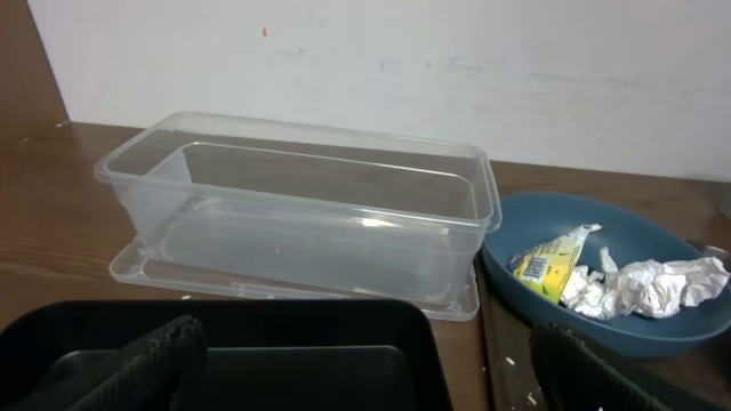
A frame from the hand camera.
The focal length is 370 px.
left or right from the gripper to the dark blue plate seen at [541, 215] = Right.
